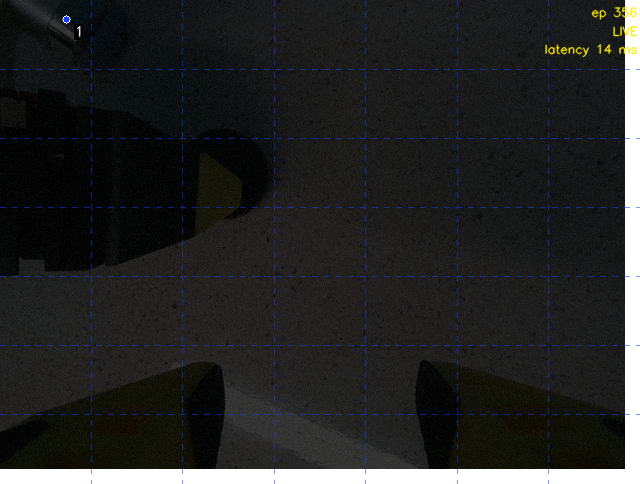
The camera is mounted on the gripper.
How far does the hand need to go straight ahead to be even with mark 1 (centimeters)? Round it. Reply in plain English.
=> 9 cm ahead.
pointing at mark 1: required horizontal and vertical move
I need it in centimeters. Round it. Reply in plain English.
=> 9 cm to the left and 8 cm up to line up with mark 1.
